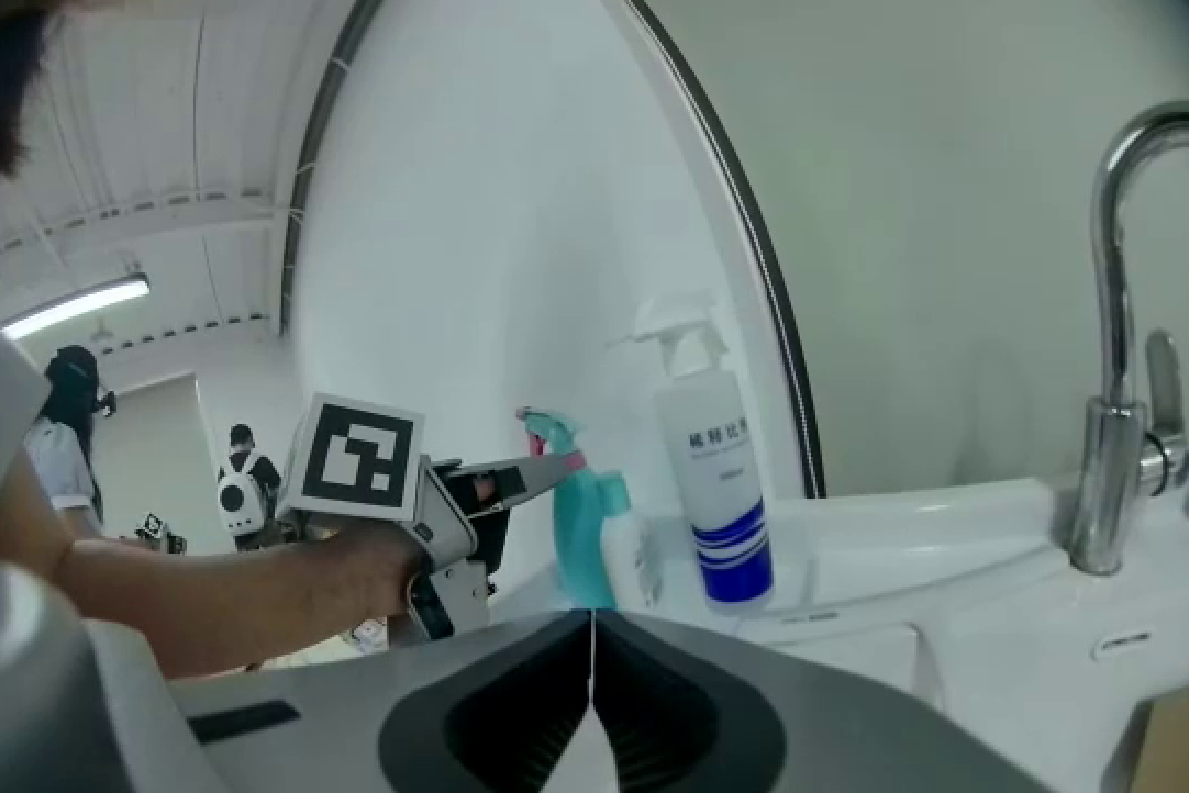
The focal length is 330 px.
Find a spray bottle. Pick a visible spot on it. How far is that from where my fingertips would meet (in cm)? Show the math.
Where the fingertips would meet: pixel (567, 602), depth ≈ 10.7 cm
Spray bottle: pixel (699, 411), depth ≈ 21.1 cm
Forward = object depth - fingertip depth = 21.1 - 10.7 = 10.4 cm
Right of the fingertips ≈ 8.0 cm
Down from the fingertips ≈ -7.6 cm
Total distance = sqrt(forward^2 + right^2 + down^2) = sqrt(10.4^2 + 8.0^2 + (-7.6)^2) = 15.2 cm
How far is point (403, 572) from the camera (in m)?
0.173
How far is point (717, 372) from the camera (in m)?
0.214
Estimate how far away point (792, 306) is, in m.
0.382
